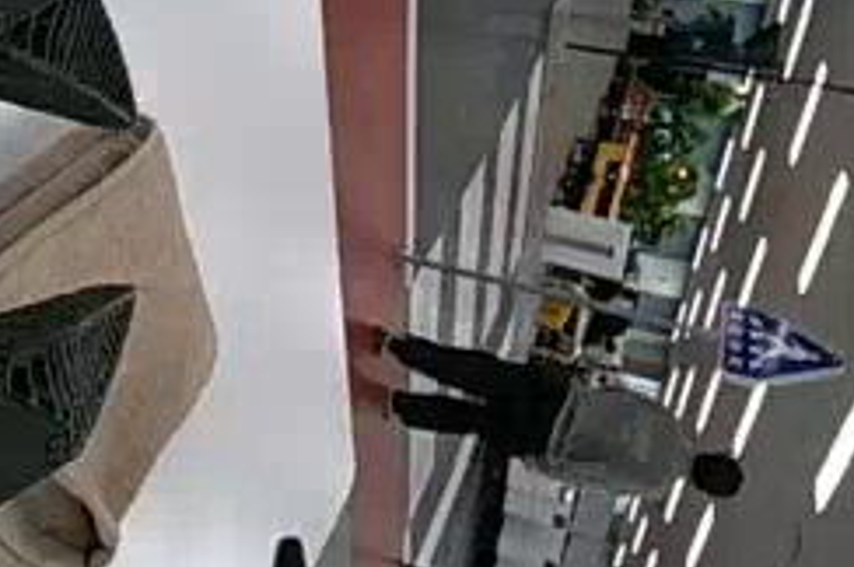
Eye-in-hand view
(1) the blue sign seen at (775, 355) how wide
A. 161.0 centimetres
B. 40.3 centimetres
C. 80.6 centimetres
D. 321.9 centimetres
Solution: B
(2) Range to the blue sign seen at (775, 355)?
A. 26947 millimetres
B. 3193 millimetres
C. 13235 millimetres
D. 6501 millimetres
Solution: B
